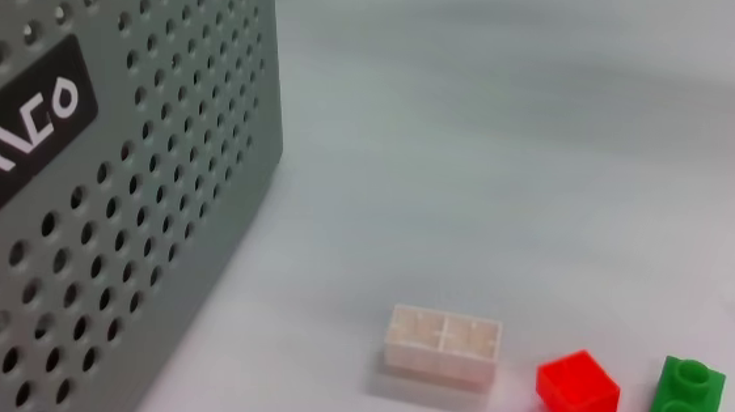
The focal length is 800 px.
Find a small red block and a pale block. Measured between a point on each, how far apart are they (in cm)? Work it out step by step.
Small red block: pixel (577, 385), depth ≈ 21.4 cm
Pale block: pixel (446, 345), depth ≈ 22.9 cm
Gap in the image plane ≈ 3.3 cm
Depth gap = 22.9 - 21.4 = 1.5 cm
Straight-line distance = √(gap in the image plane² + depth gap²) = √(3.3² + 1.5²) = 3.6 cm
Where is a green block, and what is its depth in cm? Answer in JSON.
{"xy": [689, 387], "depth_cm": 21.2}
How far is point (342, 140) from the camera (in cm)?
35.1
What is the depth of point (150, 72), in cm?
20.7
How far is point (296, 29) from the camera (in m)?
0.459
